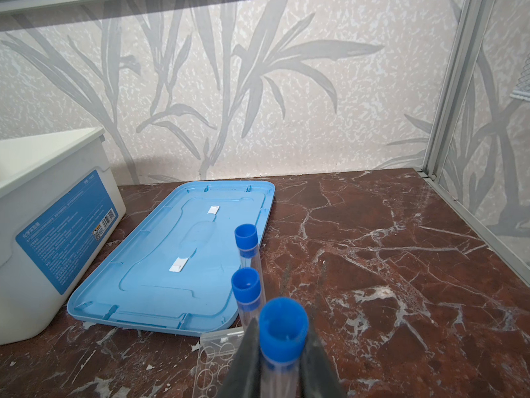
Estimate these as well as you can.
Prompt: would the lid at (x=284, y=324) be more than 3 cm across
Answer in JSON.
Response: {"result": false}

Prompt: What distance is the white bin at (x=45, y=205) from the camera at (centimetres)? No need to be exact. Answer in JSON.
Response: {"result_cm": 30}

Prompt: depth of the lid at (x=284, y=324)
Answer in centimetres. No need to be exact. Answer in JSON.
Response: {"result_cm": 8}

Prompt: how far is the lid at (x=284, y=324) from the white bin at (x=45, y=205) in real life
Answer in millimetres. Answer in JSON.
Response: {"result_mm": 390}

